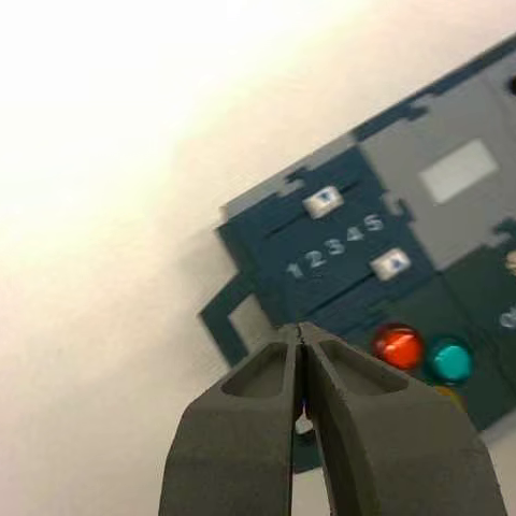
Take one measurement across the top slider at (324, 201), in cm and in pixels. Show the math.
True span ~ 2.3 cm
Opposite edges: (308, 211), (339, 192)
Span in pixels = sqrt((339 - 308)**2 + (211 - 192)**2) = 36 px
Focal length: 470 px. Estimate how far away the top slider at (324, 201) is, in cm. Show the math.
Depth = focal length * true span / span in pixels = 470 * 2.3 / 36 = 30.0 cm
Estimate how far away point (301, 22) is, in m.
0.410
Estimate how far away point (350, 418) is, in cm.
8.3
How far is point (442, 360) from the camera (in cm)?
28.7
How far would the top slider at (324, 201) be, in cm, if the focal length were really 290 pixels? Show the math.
Depth = focal length * true span / span in pixels = 290 * 2.3 / 36 = 18.5 cm
